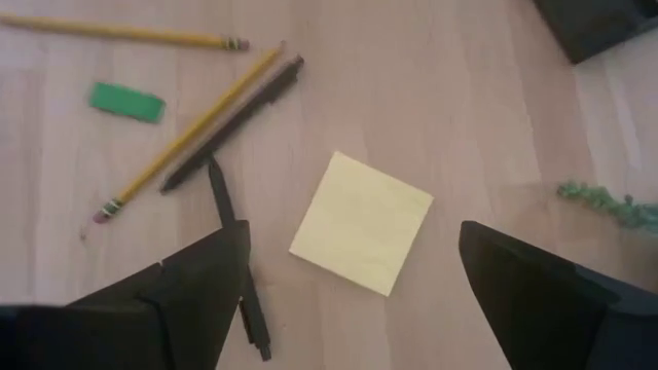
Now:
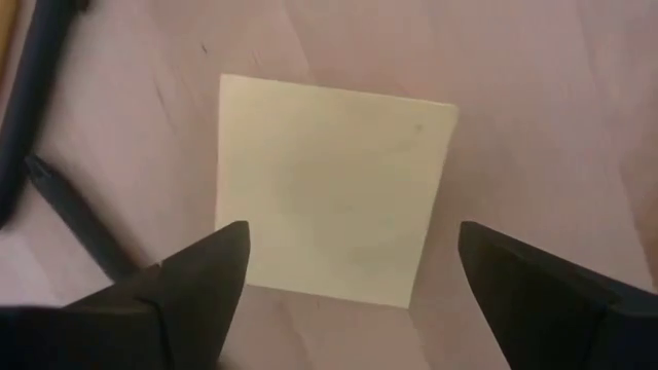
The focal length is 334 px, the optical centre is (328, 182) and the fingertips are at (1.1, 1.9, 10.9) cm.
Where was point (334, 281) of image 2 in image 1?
[353, 269]
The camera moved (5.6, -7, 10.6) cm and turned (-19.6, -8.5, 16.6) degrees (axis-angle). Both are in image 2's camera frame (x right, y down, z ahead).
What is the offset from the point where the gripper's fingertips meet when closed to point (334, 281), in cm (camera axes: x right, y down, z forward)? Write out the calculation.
Match in image 1: (353, 269)
Lens distortion: small
Corrected for the turn = (353, 269) rotated by (19.6, 8.5, -16.6) degrees = (410, 137)
Shift in y = 137 - 281 = -144 px
Pixels from centre = 137 - 182 = -45 px
Depth = (focal length * move down - pixels from centre * move ahead) / shift = (334 * (-7) - (-45) * 10.6) / (-144) = (-2338 - (-477)) / (-144) = -1861 / (-144) = 12.9 cm
Right of the camera = (x - centre x) * depth / focal length = (334 - 328) * 12.9 / 334 = 0.2 cm
Down from the camera = (y - centre y) * depth / focal length = (281 - 182) * 12.9 / 334 = 3.8 cm
From the fingertips = (right, down, depth) - fingertips = (0.2, 3.8, 12.9) - (1.1, 1.9, 10.9) = (-0.9, 1.9, 2.0) cm
Between the fingers? no
